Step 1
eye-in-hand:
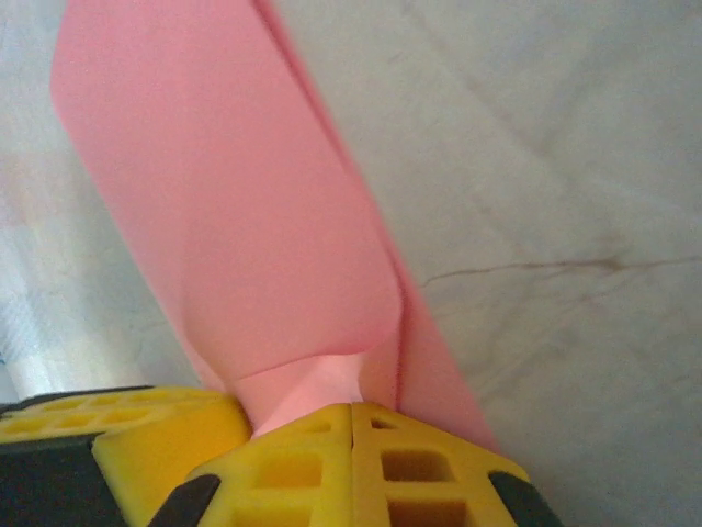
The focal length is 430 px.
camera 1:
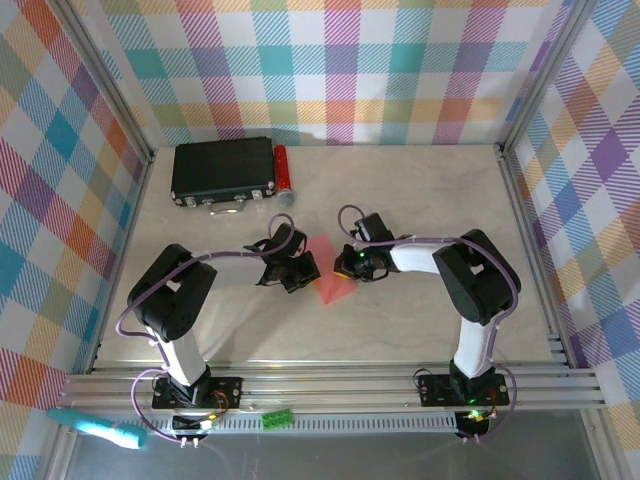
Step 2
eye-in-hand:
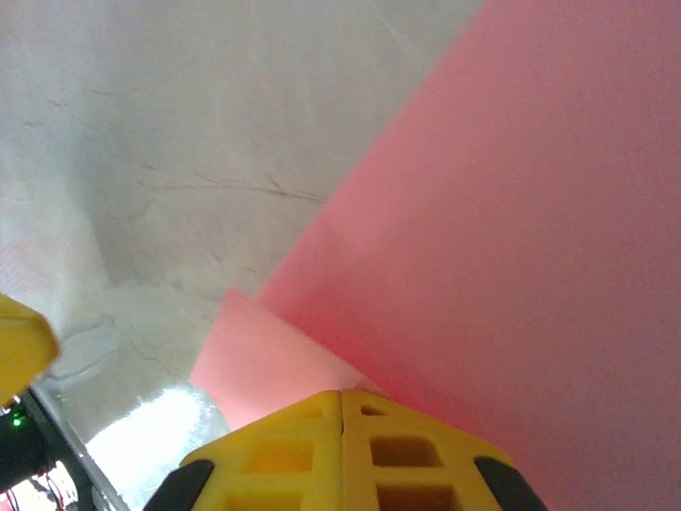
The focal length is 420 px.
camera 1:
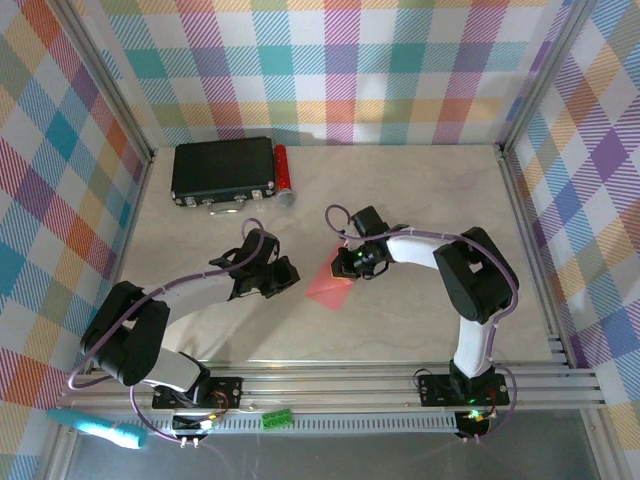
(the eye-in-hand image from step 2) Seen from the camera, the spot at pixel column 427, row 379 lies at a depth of 3.7 inches.
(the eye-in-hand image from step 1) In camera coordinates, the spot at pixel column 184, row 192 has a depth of 4.5 inches.
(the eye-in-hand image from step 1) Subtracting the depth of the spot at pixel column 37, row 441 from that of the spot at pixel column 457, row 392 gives -1.0 inches.
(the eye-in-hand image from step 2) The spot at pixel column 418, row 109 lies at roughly 3.1 inches from the camera.
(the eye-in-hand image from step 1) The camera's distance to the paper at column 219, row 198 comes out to 4.1 inches.
